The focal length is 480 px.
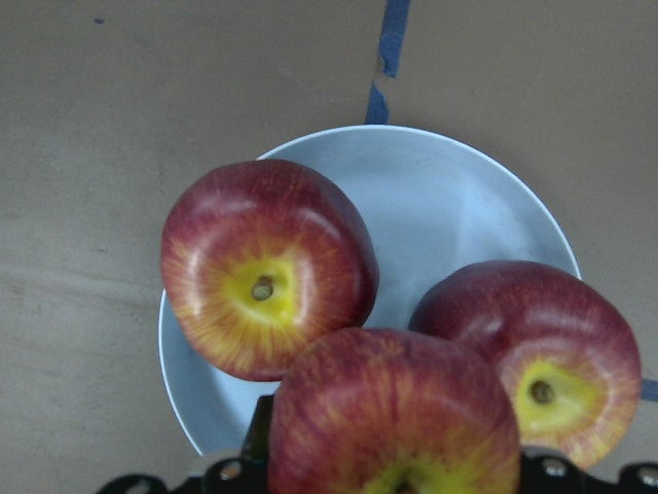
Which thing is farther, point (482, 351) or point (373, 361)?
point (482, 351)

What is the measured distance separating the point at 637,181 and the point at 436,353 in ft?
0.51

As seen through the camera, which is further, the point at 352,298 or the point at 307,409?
the point at 352,298

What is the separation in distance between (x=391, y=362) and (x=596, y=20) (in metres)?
0.18

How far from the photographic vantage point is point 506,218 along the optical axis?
206mm

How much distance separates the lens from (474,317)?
156 mm

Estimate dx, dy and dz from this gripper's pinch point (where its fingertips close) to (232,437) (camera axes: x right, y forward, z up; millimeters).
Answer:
(-58, 59, -29)

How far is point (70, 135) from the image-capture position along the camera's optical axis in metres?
0.21

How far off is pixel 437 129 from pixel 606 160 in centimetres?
7.5

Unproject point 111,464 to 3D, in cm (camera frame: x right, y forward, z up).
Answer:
(-11.1, 23.5, -11.0)

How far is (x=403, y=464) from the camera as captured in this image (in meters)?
0.10

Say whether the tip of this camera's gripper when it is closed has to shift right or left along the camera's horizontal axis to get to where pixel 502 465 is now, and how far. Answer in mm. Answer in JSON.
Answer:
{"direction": "right", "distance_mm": 27}

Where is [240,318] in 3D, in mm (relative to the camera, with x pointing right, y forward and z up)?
(-30, 150, -24)

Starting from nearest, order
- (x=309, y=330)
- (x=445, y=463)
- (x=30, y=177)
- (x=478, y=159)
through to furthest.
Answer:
(x=445, y=463) → (x=309, y=330) → (x=478, y=159) → (x=30, y=177)

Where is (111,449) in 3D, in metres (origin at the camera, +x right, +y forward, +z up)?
(-0.110, 0.234, -0.101)

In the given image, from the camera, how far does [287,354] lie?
153 millimetres

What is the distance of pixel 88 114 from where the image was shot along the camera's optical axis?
8.37 inches

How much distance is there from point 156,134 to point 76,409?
139 mm

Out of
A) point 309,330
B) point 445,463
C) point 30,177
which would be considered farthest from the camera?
point 30,177

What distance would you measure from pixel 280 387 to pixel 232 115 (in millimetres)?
134

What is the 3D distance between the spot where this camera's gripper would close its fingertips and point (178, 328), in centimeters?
9.8

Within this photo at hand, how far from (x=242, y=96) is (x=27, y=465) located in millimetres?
211

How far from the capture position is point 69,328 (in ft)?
0.74

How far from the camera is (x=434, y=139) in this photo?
19.1 cm

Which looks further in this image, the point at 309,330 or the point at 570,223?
the point at 570,223

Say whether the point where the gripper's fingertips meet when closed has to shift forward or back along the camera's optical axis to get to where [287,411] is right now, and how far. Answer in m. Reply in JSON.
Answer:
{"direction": "back", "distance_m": 0.050}

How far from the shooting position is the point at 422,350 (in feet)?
0.37
